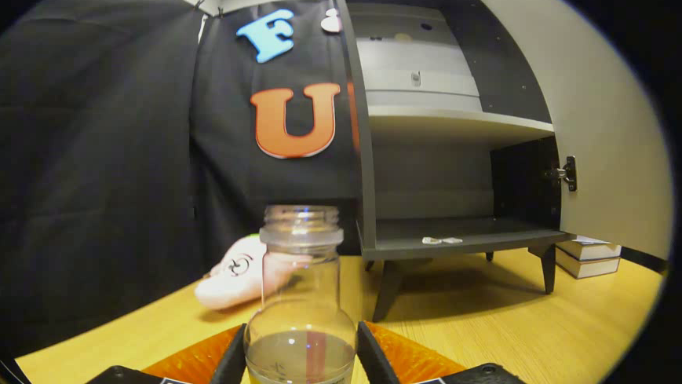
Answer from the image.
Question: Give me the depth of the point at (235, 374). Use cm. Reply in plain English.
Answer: Measured from the camera, the point at (235, 374) is 8.0 centimetres away.

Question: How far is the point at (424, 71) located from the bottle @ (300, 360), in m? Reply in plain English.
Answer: As the crow flies, the point at (424, 71) to the bottle @ (300, 360) is 0.498 metres.

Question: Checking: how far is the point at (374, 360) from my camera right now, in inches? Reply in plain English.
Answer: Looking through the camera, the point at (374, 360) is about 3.6 inches away.

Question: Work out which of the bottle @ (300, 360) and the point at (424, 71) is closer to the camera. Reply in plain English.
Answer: In this photo, of the bottle @ (300, 360) and the point at (424, 71), the one closer to the camera is the bottle @ (300, 360).

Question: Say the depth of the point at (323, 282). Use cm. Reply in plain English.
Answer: The distance from the camera to the point at (323, 282) is 10.2 centimetres.

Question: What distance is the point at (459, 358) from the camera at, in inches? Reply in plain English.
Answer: The estimated depth of the point at (459, 358) from the camera is 6.2 inches.

